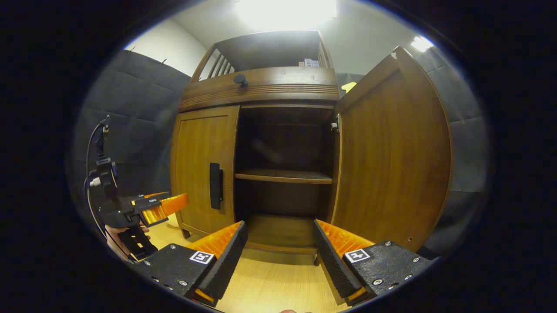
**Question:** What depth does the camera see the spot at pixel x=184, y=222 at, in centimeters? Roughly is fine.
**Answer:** 40 centimeters

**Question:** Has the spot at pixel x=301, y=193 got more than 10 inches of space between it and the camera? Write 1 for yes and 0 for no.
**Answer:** 1

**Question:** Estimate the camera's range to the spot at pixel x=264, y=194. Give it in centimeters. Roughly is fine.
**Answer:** 71 centimeters

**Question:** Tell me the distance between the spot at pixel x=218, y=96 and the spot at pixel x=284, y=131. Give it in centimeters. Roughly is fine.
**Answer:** 36 centimeters

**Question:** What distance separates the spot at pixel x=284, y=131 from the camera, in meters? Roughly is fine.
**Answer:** 0.66 meters

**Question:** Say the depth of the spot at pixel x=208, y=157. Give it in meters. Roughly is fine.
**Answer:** 0.38 meters

